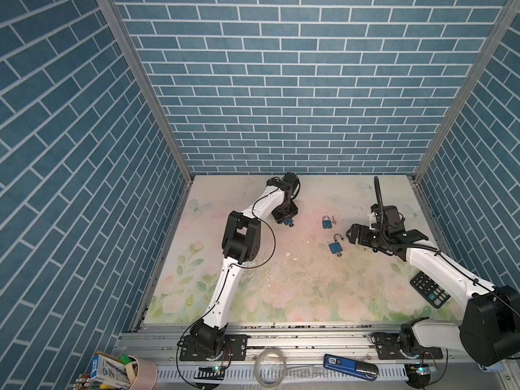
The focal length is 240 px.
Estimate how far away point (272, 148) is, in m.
1.133
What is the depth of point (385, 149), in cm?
114.5
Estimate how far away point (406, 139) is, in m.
1.101
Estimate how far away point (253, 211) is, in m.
0.688
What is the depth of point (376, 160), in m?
1.196
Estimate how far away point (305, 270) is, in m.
0.920
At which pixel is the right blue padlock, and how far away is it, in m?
(335, 247), 0.973 m
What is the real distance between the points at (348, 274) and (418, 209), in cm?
49.2
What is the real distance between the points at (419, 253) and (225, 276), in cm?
50.5
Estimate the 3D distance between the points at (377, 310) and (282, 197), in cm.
51.3
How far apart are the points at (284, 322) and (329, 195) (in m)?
0.598
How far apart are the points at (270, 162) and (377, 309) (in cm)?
79.2
